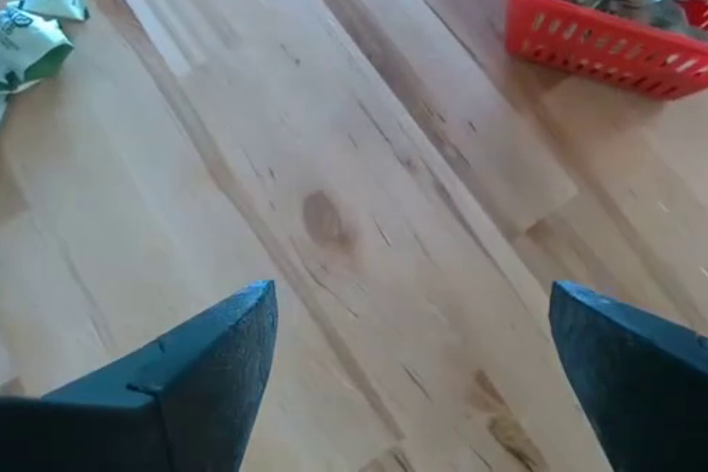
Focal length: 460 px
How far do the fingertips need to slide left or right to match up with the pale green packet at <31, 43>? (in cm) Use signs: + is right.
-18.0
To get the tool pointing straight at the basket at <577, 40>, which way do I go and by how much? (in cm) Count right and up as positive.
(+7.6, +5.9)
How far does the hand have to reach forward to get level with the pale green packet at <31, 43>? (in cm)
14.2
How much reach is still needed along the approach axis to get level with the basket? (in cm)
11.7
What vertical correction in the tool frame aligns the tool tip with the pale green packet at <31, 43>? (in cm) Positive means up.
+5.9
